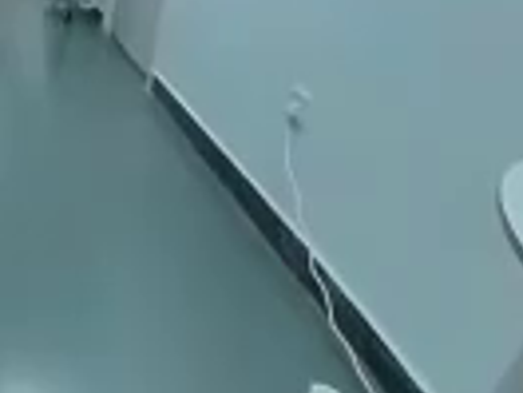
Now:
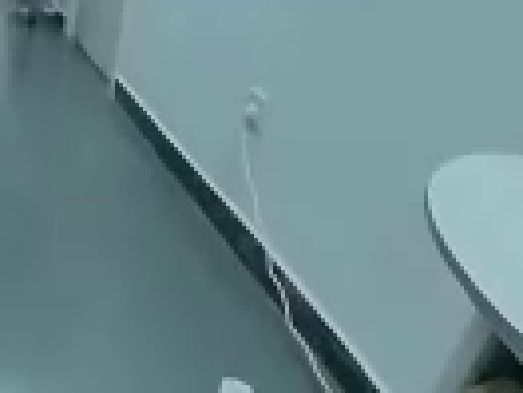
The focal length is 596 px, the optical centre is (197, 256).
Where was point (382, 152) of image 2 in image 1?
[428, 153]
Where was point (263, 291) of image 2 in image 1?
[305, 289]
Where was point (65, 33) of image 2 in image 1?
[102, 29]
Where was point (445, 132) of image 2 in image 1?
[494, 133]
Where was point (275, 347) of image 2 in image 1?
[318, 346]
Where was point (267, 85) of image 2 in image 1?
[310, 83]
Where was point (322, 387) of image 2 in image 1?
[364, 386]
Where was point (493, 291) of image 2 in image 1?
out of view
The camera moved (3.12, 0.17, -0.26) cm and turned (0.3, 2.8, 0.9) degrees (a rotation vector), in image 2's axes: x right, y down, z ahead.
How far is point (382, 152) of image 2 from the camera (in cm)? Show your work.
Same point in image 1: (428, 153)
Lens distortion: too large to triangulate
Depth by eye ~ 119.8 cm
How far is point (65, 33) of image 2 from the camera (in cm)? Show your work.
Same point in image 1: (102, 29)
Lens distortion: too large to triangulate
Depth by eye ~ 344.2 cm
